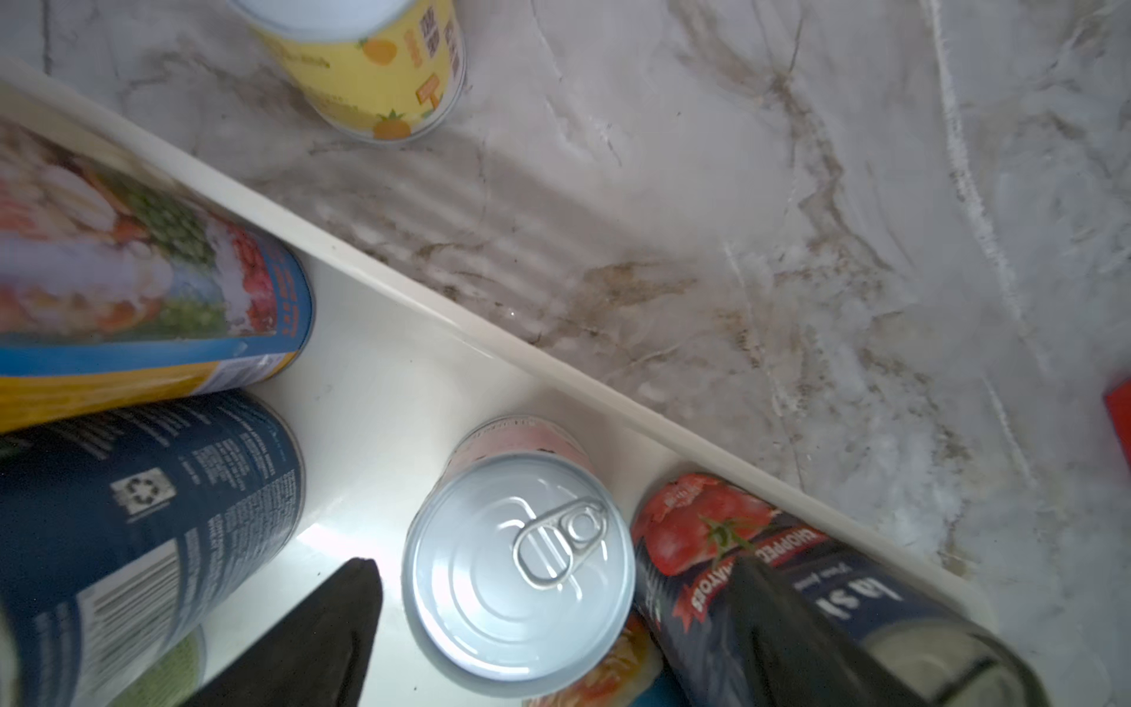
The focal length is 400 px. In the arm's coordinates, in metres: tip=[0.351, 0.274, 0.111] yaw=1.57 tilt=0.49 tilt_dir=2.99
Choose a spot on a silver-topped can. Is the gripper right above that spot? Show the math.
Silver-topped can: pixel (520, 572)
Spot straight below the gripper: (551, 520)
Offset right in the image: about -0.010 m
Offset up in the image: about -0.015 m
Image right, in the arm's axes = (cos(yaw), sin(yaw)) = (cos(1.57), sin(1.57)) = (0.001, 1.000)
Image up, in the arm's axes = (-sin(yaw), cos(yaw)) = (-1.000, 0.001)
Move = offset right * image right + offset up * image up = -0.010 * (0.001, 1.000) + (-0.015) * (-1.000, 0.001) = (0.015, -0.010) m
New position = tip + move = (0.351, 0.274) + (0.015, -0.010) = (0.366, 0.264) m
Length of the move = sqrt(0.015^2 + (-0.010)^2) = 0.018 m
Lined up (within 0.02 m)? 0.018 < 0.02, so yes
